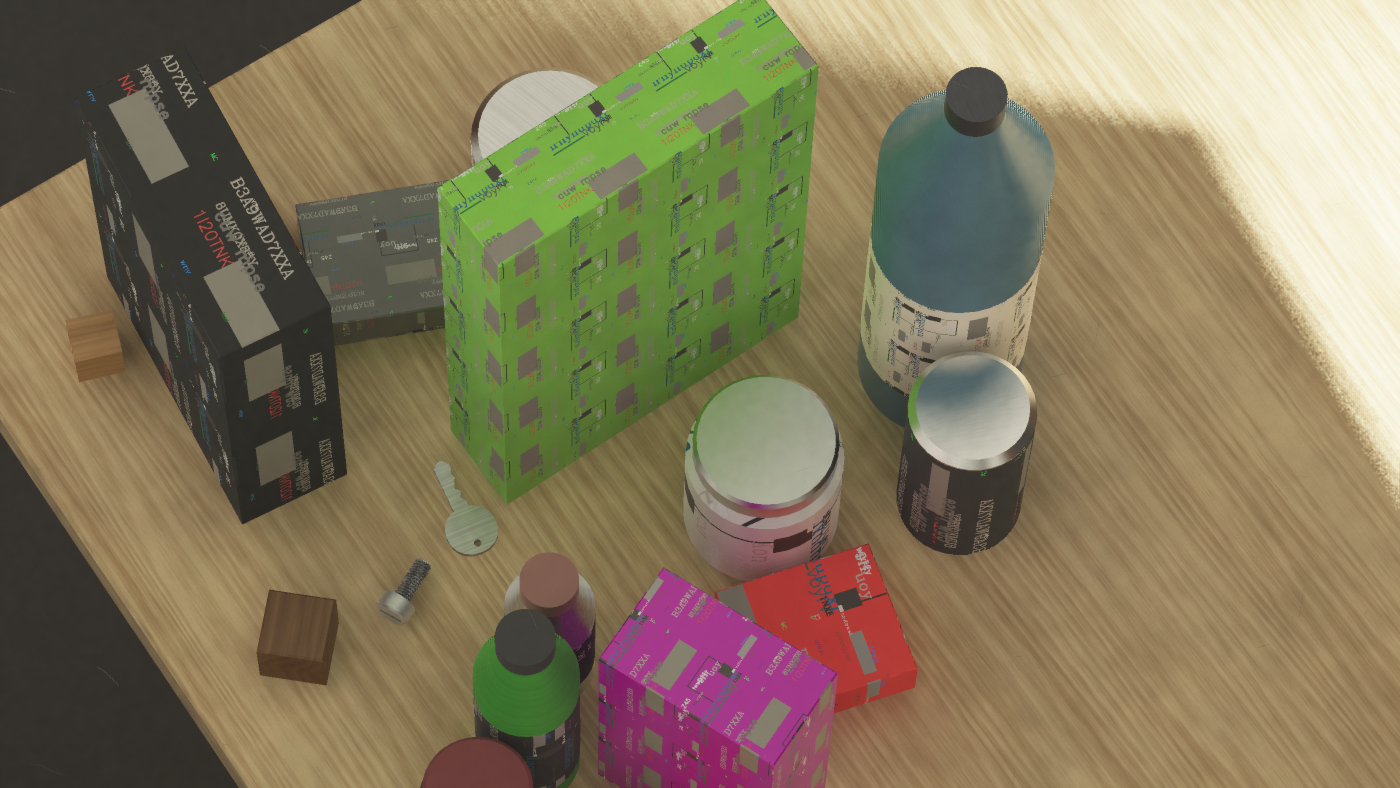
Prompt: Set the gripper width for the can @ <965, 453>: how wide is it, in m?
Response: 0.06

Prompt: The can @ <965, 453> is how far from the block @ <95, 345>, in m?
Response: 0.47

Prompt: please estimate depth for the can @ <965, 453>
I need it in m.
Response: 2.83

